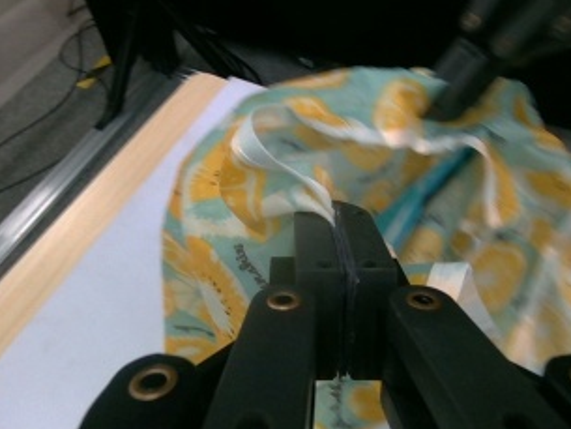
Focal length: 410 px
Comparing the surface at <431, 328> and the surface at <102, 265>, the smaller distance from the camera belongs to the surface at <431, 328>.
Comparing the surface at <261, 72> and the surface at <38, 265>, the smaller distance from the camera belongs to the surface at <38, 265>.
Comparing the surface at <452, 334> and the surface at <257, 49>, the smaller distance from the camera belongs to the surface at <452, 334>.
